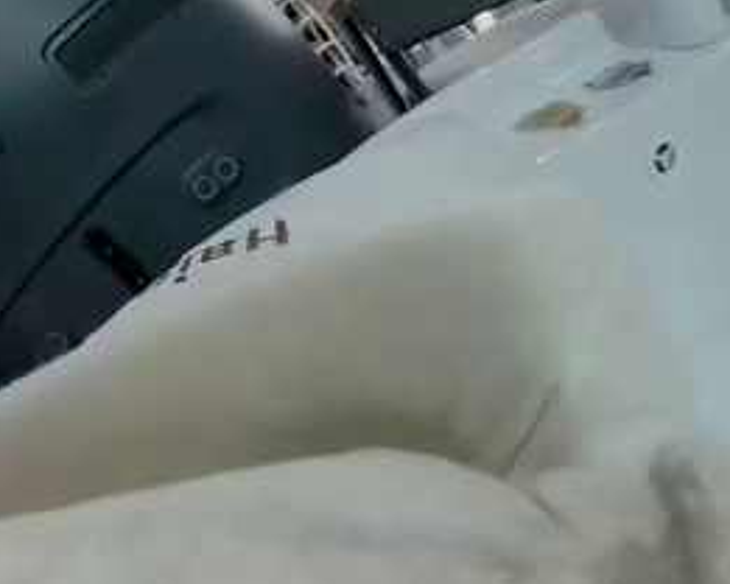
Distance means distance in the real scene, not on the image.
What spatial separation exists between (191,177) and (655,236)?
34.9 cm

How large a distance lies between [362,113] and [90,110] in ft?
0.877

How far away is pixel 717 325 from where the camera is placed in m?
0.147

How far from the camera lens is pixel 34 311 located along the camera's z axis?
1.137 feet

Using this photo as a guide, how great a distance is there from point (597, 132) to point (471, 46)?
16.98 inches

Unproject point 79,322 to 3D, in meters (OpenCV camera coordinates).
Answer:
(-0.276, 0.017, 0.364)

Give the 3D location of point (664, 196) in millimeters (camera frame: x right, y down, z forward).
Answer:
(144, -53, 191)

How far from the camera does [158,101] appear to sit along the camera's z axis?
0.345m

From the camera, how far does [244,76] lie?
0.373 m

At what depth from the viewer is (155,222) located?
0.367 metres

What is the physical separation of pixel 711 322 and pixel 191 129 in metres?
0.389

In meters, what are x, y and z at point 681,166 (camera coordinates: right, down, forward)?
(0.160, -0.072, 0.198)

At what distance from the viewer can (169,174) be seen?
1.190 ft

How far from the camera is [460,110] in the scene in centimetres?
26.9

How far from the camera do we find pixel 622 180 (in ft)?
0.662

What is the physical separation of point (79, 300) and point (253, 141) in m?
0.220

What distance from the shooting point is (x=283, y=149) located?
401 millimetres
